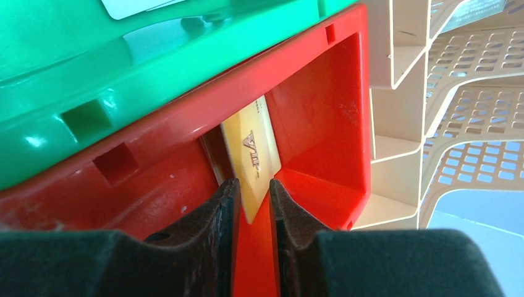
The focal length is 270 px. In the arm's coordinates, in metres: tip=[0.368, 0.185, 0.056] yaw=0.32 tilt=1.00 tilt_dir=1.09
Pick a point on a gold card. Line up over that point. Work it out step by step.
Gold card: at (253, 151)
Going straight down, the gripper lands at: (217, 172)
Error right in the picture: about 0.024 m
Error up in the picture: about 0.009 m
Picture right, in the arm's axes = (cos(yaw), sin(yaw)) = (cos(0.32), sin(0.32)) = (0.949, 0.315)
Picture up, in the arm's axes = (-sin(yaw), cos(yaw)) = (-0.315, 0.949)
Move = error right * picture right + error up * picture up = 0.024 * (0.949, 0.315) + 0.009 * (-0.315, 0.949) = (0.020, 0.016) m
Goal = tip + move = (0.368, 0.185) + (0.020, 0.016) = (0.388, 0.201) m
Distance to move = sqrt(0.020^2 + 0.016^2) = 0.026 m
Lined up already (within 0.02 m)? 0.026 >= 0.02, so no
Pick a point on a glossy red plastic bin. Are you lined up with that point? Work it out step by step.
Glossy red plastic bin: at (322, 124)
Going straight down, the gripper lands at: (217, 172)
Error right in the picture: about 0.045 m
Error up in the picture: about 0.029 m
Picture right, in the arm's axes = (cos(yaw), sin(yaw)) = (cos(0.32), sin(0.32)) = (0.949, 0.315)
Picture up, in the arm's axes = (-sin(yaw), cos(yaw)) = (-0.315, 0.949)
Move = error right * picture right + error up * picture up = 0.045 * (0.949, 0.315) + 0.029 * (-0.315, 0.949) = (0.034, 0.042) m
Goal = tip + move = (0.368, 0.185) + (0.034, 0.042) = (0.402, 0.227) m
Distance to move = sqrt(0.034^2 + 0.042^2) = 0.054 m
Lined up (within 0.02 m)? 0.054 >= 0.02, so no
